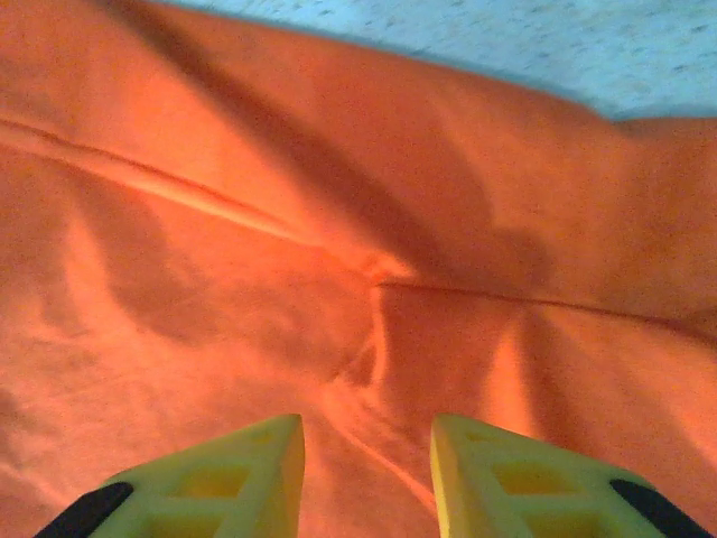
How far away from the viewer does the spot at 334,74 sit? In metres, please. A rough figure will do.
0.20 metres
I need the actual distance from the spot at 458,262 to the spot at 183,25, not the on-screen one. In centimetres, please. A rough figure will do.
19 centimetres
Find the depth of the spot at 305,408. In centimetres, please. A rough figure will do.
19 centimetres
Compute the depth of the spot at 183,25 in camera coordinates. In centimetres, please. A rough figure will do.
22 centimetres
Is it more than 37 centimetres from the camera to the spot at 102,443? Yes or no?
no
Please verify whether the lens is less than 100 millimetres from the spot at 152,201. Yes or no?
no
